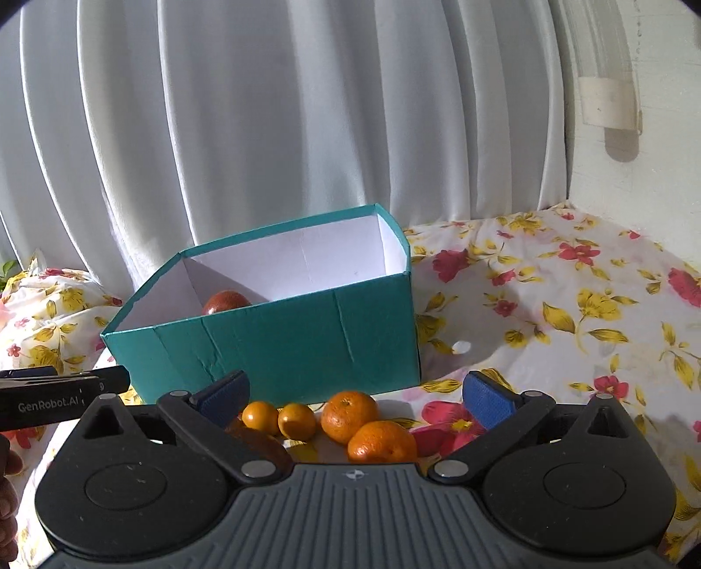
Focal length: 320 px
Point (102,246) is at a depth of 51.7 cm.
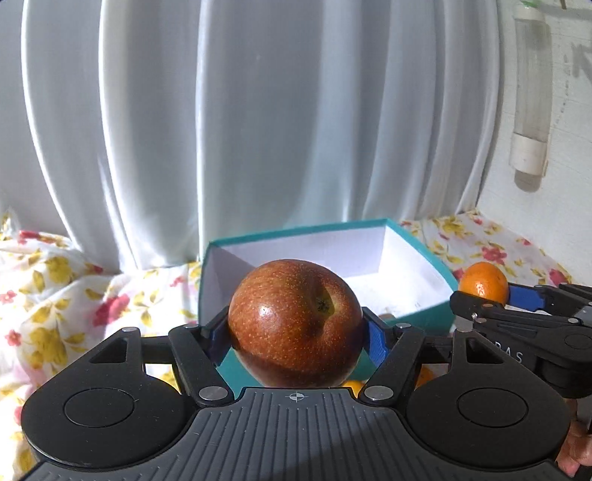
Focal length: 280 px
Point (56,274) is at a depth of 36.9 cm.
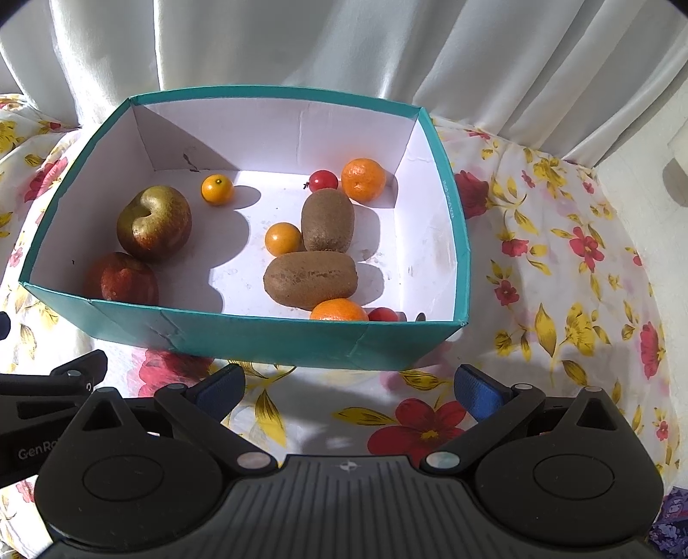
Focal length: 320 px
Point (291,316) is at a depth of 26.2 cm.
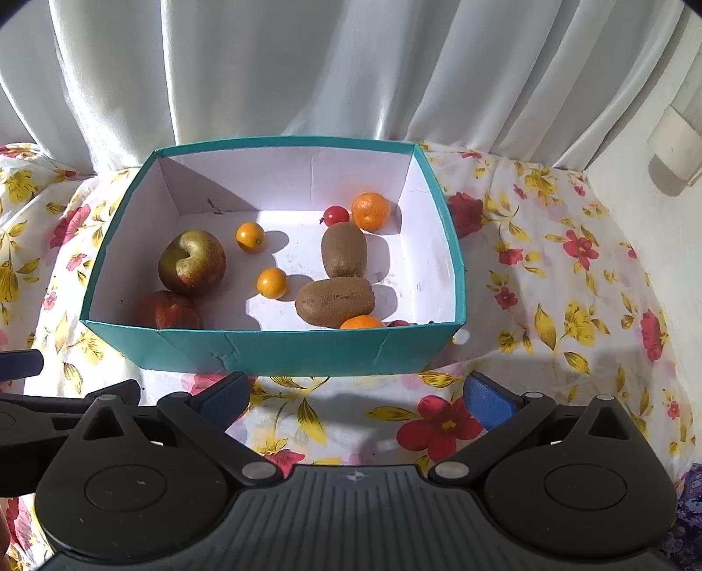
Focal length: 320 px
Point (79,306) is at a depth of 29.6 cm.
